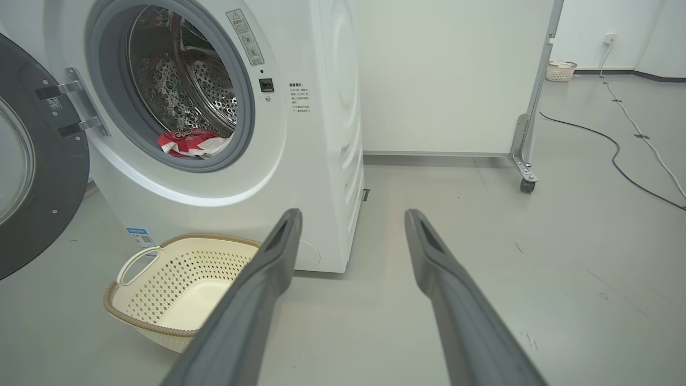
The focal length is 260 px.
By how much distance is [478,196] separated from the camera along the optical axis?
2.914 feet

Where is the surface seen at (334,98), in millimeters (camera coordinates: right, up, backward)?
(-14, 211, -488)

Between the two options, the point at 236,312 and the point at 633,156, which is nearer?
the point at 236,312

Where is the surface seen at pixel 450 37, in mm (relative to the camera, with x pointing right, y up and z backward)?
(323, 521, -773)

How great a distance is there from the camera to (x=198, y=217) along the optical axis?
0.602 m

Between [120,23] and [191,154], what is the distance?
242mm

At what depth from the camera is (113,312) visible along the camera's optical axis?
1.447 ft

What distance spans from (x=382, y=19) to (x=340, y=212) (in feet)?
2.073

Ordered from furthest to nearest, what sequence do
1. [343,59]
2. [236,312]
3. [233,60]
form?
[343,59]
[233,60]
[236,312]

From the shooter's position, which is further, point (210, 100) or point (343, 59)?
point (210, 100)

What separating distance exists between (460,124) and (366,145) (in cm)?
34.8

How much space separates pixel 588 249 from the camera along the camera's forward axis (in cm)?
64.7

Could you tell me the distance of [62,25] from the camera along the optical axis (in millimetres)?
399

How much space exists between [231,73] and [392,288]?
527 mm

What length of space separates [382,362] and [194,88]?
2.441ft

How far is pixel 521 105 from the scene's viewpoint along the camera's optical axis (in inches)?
32.78

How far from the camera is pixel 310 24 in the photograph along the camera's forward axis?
356 millimetres

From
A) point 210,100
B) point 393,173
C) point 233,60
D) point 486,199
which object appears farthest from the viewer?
point 393,173

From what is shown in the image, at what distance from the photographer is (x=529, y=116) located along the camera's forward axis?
2.814 ft

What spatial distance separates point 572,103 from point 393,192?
1.650 meters

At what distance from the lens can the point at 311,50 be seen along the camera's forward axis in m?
0.374

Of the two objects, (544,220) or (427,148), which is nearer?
(544,220)

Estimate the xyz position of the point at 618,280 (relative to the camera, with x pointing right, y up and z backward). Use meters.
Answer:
(0.616, -0.152, -0.558)
